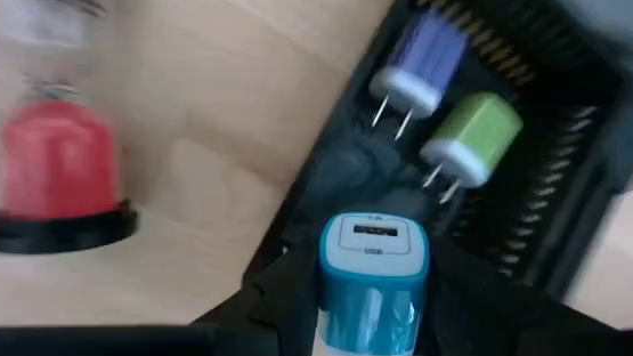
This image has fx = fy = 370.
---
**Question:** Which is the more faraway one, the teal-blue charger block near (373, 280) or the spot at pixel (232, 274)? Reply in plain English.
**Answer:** The spot at pixel (232, 274), it's more distant.

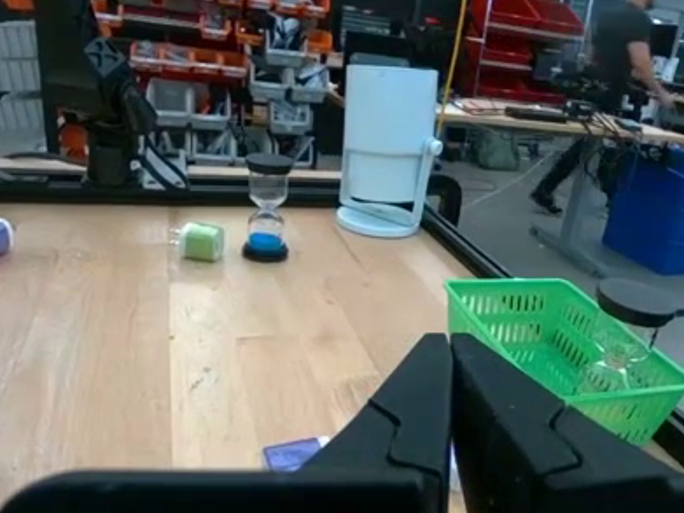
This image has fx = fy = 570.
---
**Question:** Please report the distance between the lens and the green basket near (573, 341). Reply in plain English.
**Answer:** Somewhere near 42.5 centimetres.

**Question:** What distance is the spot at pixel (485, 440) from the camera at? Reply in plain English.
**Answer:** It's roughly 7.4 centimetres from the lens.

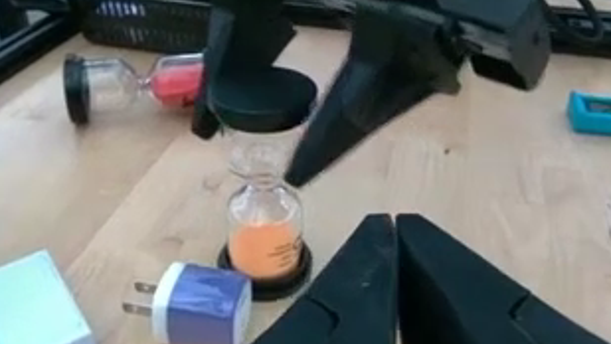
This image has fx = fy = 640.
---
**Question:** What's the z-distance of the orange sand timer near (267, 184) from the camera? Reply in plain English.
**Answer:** I'd estimate 28.3 centimetres.

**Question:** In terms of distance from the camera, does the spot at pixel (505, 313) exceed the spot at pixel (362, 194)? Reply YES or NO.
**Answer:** NO.

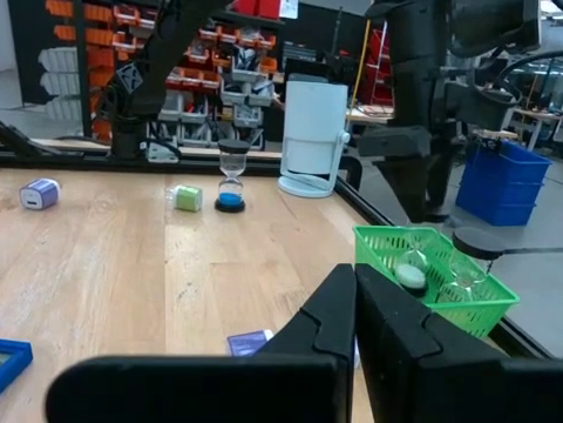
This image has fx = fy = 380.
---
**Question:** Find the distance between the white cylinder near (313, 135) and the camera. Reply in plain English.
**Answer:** The camera is 62.8 centimetres from the white cylinder near (313, 135).

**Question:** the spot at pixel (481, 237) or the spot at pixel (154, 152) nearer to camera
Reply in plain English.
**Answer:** The nearer one is the spot at pixel (481, 237).

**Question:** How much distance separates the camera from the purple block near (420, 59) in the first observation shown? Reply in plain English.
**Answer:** Its depth is about 15.8 centimetres.

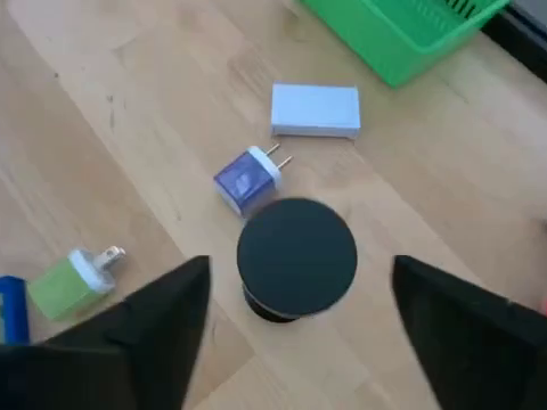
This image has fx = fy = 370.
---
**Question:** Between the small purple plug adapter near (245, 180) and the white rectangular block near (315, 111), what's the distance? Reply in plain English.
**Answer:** Best guess: 7.6 centimetres.

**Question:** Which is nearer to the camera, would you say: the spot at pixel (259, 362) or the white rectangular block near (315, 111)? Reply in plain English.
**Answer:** The spot at pixel (259, 362) sits closer.

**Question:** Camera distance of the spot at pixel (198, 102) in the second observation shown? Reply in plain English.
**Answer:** The depth is 224.1 centimetres.

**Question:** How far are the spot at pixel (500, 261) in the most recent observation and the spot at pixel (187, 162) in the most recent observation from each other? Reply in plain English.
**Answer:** Somewhere around 22.1 centimetres.

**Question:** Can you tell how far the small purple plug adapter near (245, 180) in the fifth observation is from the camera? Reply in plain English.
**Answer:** Around 22.7 centimetres.

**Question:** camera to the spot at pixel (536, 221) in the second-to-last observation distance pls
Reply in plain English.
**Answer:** That's 293.7 centimetres.

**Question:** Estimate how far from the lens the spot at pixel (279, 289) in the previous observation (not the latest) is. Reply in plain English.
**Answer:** It's roughly 40.3 centimetres from the lens.

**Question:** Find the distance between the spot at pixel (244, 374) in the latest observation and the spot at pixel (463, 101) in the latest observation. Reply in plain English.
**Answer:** That's roughly 25.1 centimetres.

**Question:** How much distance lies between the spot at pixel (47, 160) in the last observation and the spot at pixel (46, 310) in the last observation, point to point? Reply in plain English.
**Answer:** ~11.5 centimetres

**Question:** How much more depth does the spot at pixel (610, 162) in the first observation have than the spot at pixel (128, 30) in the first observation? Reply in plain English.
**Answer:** The gap is 4.5 centimetres.

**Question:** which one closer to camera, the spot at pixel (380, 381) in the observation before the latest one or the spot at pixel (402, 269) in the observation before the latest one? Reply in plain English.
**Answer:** The spot at pixel (380, 381) in the observation before the latest one.

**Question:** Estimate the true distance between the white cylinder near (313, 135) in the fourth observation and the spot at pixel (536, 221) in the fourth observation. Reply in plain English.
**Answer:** My estimate is 309.7 centimetres.

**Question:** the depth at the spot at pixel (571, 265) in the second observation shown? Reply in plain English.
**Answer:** I'd estimate 275.4 centimetres.

